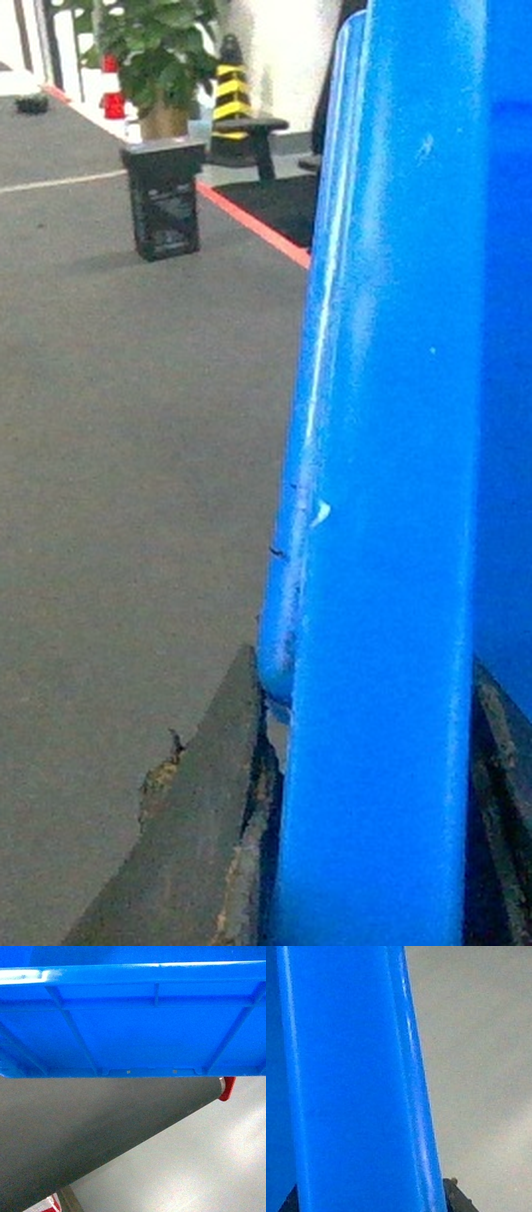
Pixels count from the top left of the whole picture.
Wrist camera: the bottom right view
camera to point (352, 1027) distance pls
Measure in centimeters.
7.0 cm or so.
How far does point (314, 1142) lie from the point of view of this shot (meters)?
0.066 m.
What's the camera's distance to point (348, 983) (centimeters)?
That's 7.2 cm.
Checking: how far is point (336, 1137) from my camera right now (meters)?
Approximately 0.067 m.
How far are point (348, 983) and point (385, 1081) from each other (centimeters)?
That's roughly 1.6 cm.
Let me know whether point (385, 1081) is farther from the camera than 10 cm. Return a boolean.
false
